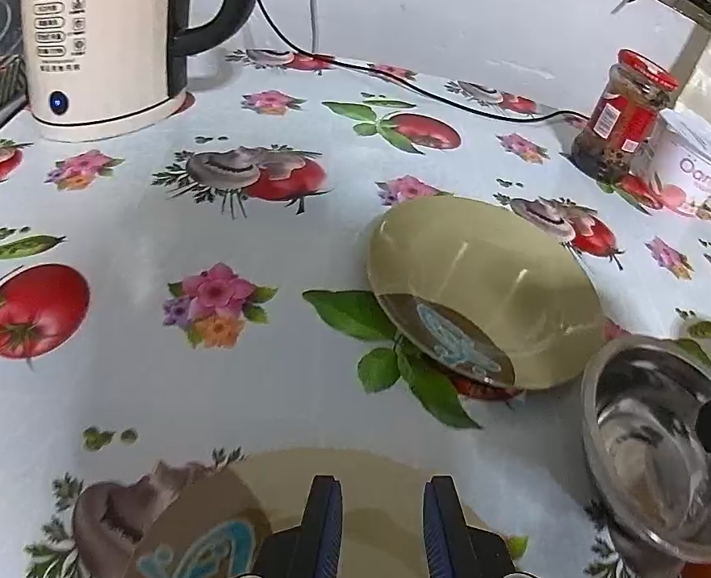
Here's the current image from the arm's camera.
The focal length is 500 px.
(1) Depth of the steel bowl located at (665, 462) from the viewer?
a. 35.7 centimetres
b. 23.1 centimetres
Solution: b.
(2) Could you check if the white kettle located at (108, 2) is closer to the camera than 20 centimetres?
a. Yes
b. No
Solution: b.
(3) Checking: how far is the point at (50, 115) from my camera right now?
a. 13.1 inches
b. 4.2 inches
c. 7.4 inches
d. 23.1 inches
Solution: a.
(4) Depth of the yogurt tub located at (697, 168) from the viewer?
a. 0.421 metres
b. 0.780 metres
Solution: a.
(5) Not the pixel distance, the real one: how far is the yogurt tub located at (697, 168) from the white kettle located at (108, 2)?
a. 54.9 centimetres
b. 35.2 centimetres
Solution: a.
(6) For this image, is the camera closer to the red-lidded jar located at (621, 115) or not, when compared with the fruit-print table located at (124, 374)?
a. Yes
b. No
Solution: b.
